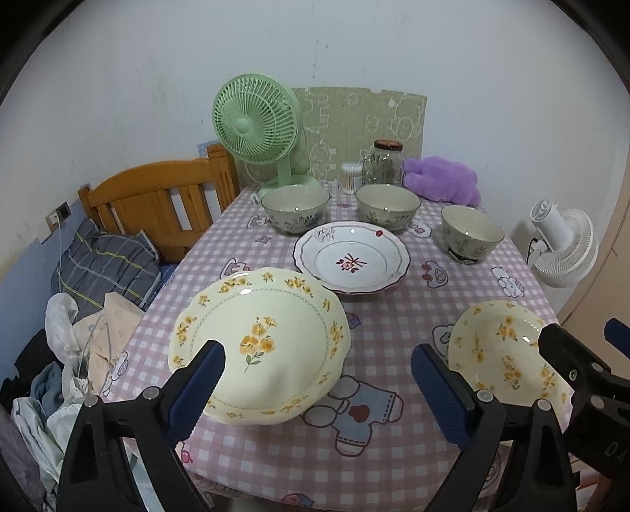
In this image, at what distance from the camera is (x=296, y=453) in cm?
18.9

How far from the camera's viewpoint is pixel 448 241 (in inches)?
14.83

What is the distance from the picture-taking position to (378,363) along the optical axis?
0.859ft

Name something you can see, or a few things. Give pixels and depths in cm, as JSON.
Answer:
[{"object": "table", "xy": [393, 453], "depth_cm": 18.2}]

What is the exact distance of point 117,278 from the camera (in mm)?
675

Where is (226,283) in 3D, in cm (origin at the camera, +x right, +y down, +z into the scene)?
(-12.8, 1.1, 32.4)

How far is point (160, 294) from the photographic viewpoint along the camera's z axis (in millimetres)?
354

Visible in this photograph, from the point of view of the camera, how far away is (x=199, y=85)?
49.2 cm

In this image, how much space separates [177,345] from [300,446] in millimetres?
181

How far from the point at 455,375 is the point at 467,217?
42.9 cm

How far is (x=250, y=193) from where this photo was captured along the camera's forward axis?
63.4cm

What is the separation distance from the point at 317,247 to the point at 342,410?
0.262 m

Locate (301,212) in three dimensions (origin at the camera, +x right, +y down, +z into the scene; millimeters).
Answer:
(-28, -105, 392)

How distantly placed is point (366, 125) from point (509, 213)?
0.577 meters

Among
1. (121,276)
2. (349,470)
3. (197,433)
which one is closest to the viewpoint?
(349,470)

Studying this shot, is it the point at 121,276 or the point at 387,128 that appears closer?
the point at 387,128

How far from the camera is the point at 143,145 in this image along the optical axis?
621 millimetres

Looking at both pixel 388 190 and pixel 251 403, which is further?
pixel 388 190
